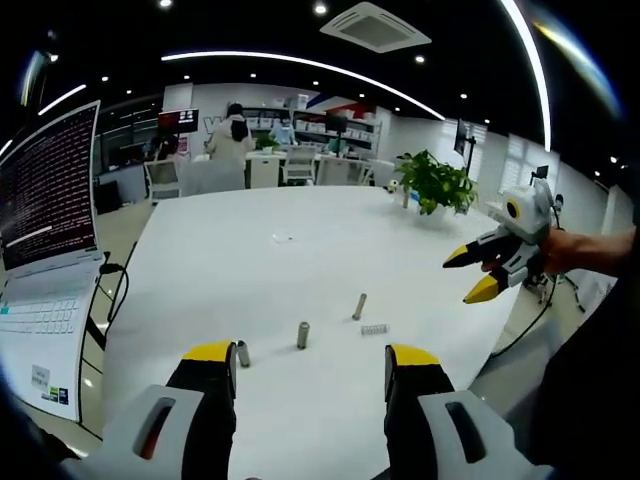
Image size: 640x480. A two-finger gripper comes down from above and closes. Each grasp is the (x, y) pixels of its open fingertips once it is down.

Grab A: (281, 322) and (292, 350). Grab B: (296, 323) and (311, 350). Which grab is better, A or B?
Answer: B

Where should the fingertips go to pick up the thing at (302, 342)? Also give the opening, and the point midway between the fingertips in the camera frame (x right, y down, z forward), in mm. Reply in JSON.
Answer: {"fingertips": [[294, 326], [312, 347]], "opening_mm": 48, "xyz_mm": [-18, 133, 302]}

